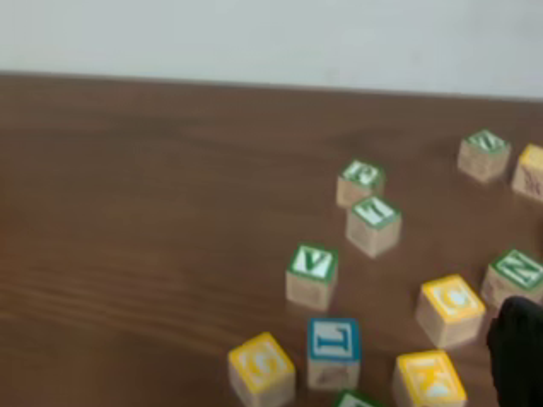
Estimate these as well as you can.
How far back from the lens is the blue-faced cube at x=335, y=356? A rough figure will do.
0.33 m from the camera.
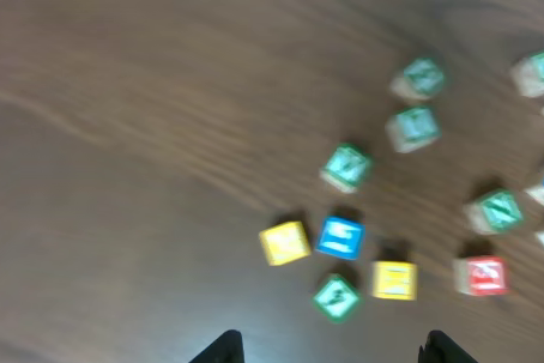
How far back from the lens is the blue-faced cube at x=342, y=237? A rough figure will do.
0.33 m from the camera.
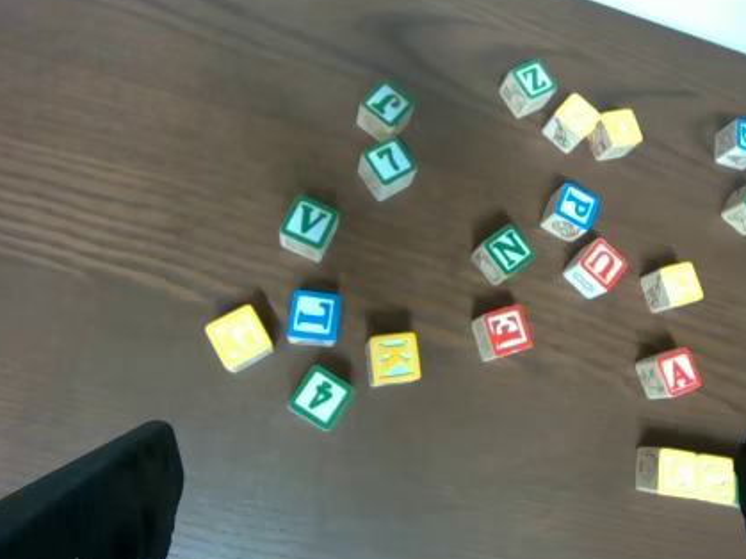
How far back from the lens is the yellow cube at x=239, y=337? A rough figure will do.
0.35 m from the camera.
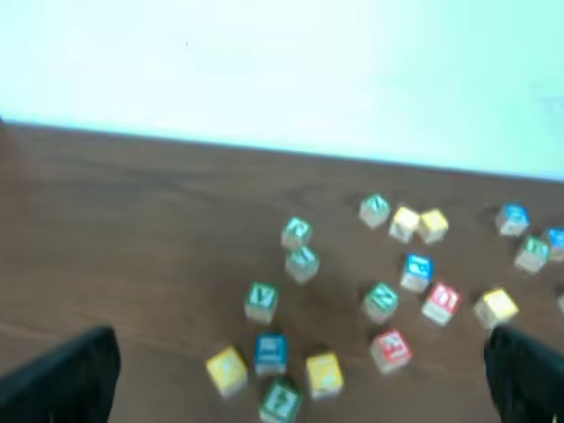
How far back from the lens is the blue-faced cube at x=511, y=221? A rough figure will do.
0.53 m from the camera.
